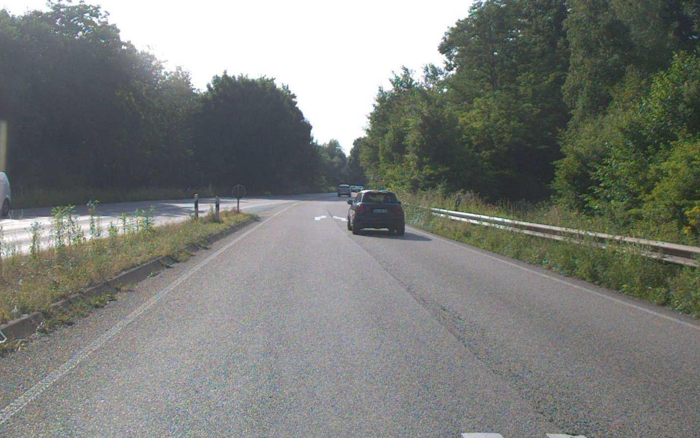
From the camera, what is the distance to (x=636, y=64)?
47440mm

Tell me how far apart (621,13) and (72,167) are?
4086 cm

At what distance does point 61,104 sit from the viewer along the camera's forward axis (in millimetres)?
55290

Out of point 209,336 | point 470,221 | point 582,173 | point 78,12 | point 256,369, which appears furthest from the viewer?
point 78,12

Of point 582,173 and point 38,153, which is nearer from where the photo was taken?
point 582,173

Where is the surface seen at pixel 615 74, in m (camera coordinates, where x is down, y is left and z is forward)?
(-8.07, -15.45, 46.95)

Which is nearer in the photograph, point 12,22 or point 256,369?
point 256,369

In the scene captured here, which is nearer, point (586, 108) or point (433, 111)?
point (586, 108)

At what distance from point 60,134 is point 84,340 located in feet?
172

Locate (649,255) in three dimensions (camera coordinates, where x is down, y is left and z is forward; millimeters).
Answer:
(549, -4748, 12920)

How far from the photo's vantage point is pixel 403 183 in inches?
2015

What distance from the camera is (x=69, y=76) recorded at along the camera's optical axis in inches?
2197

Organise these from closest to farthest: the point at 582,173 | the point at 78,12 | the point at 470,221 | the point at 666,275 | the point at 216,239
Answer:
1. the point at 666,275
2. the point at 216,239
3. the point at 470,221
4. the point at 582,173
5. the point at 78,12

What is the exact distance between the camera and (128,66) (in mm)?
59453

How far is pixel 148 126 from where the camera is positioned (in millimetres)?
72818

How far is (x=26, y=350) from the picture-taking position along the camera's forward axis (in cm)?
727

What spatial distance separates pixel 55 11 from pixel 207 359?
187 ft

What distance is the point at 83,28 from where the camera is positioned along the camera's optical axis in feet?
187

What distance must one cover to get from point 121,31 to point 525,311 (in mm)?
58735

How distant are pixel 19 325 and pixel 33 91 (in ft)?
164

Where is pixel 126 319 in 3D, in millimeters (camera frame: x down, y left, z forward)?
(1104, 2587, 9117)

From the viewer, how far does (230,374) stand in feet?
21.6

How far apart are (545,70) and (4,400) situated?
74313mm
